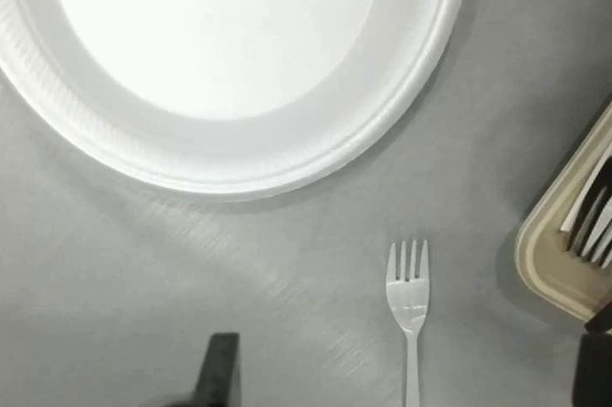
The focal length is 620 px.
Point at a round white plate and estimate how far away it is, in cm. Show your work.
Location: (223, 76)
Endpoints: (12, 83), (423, 83)
Apparent span = 423 - 12 = 411 px
Actual span ~ 19.2 cm
Distance = focal length * actual span / apparent span = 620 * 19.2 / 411 = 29.0 cm
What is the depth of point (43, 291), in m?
0.356
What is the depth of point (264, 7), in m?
0.292
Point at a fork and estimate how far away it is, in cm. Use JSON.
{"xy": [407, 275], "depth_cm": 34.5}
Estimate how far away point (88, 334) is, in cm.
36.5
